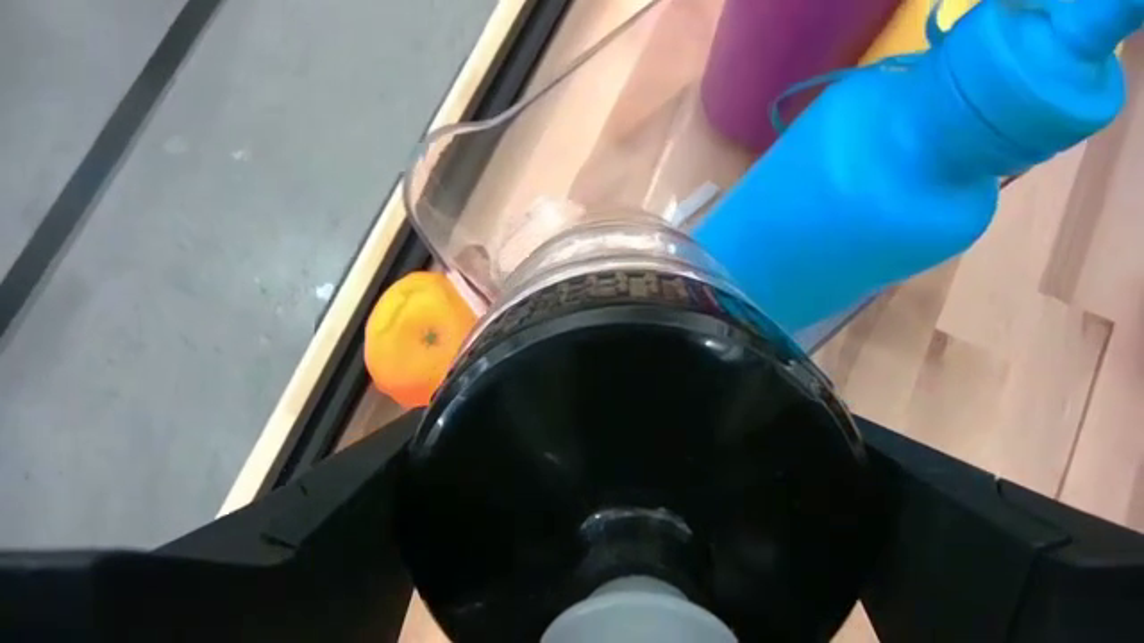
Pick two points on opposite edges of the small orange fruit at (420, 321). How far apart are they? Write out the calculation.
Actual size ~ 6.1 cm
Edge pixels: (381, 390), (447, 277)
Size in pixels = sqrt((447 - 381)**2 + (390 - 277)**2) = 131 px
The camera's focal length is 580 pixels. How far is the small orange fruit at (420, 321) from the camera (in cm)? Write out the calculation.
Depth = focal length * actual size / size in pixels = 580 * 6.1 / 131 = 27.0 cm
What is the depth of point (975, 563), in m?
0.07
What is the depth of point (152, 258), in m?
1.26
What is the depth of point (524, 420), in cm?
7.5
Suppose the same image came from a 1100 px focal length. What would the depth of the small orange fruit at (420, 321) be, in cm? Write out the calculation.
Depth = focal length * actual size / size in pixels = 1100 * 6.1 / 131 = 51.2 cm
